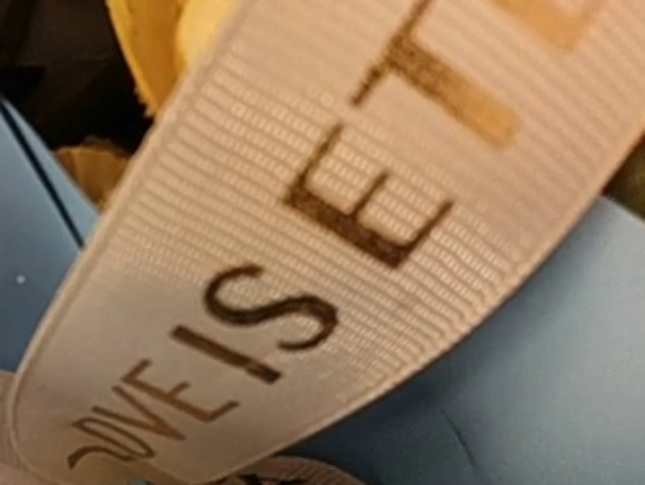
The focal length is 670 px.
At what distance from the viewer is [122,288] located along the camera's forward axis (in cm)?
5.9

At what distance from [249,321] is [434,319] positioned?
0.017m

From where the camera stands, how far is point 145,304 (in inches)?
2.36

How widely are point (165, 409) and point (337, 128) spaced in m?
0.039

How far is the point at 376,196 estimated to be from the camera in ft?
0.174

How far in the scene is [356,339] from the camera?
0.062m

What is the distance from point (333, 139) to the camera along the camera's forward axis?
50 mm

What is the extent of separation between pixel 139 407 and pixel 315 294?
27 millimetres

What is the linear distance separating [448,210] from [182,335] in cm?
2.8

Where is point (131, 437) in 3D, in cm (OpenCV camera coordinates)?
(-2.2, 2.3, 7.5)

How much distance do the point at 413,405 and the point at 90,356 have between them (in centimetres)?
3.9

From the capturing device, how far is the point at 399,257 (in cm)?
5.6

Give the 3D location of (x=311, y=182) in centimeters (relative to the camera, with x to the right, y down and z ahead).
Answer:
(-0.1, -0.5, 5.2)

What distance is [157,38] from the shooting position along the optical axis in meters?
0.060

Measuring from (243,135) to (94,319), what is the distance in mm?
25

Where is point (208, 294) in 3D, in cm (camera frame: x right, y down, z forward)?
(-1.0, 0.5, 5.9)

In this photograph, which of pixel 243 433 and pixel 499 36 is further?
pixel 243 433

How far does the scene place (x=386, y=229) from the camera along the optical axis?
2.15 inches

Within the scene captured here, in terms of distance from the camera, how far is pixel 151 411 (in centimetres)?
7.1
